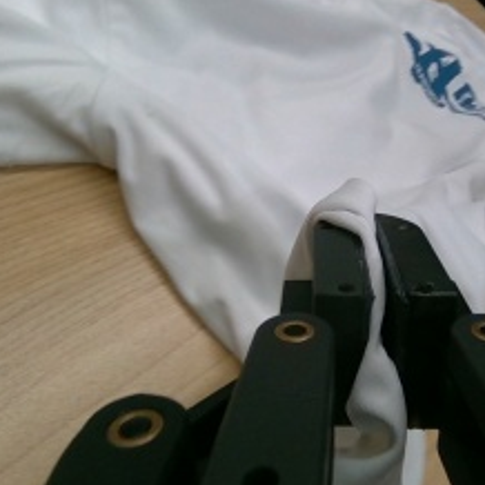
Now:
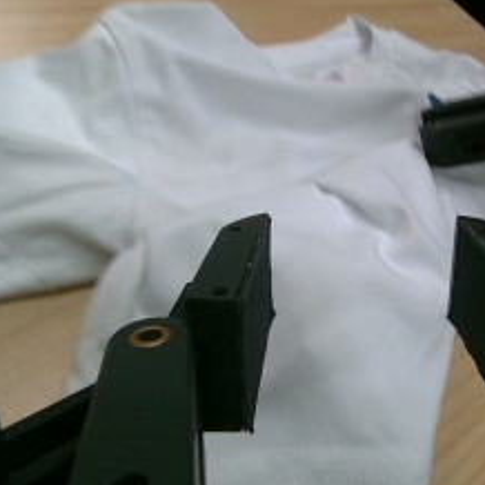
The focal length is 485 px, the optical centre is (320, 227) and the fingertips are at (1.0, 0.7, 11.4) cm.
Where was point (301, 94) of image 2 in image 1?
[281, 13]
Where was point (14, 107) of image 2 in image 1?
out of view
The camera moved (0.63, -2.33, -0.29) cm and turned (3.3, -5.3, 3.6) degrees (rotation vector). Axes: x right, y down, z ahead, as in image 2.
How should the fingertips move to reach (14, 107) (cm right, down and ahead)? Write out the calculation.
In image 1: out of view, so can't triangulate
Estimated depth ≈ 18.4 cm
Right of the camera = (x - centre x) * depth / focal length = (14 - 320) * 18.4 / 485 = -11.6 cm
Down from the camera = (y - centre y) * depth / focal length = (107 - 227) * 18.4 / 485 = -4.6 cm
From the fingertips = (right, down, depth) - fingertips = (-11.6, -4.6, 18.4) - (1.0, 0.7, 11.4) = (-12.6, -5.3, 7.0) cm
Would closing now pinch that exact spot? no
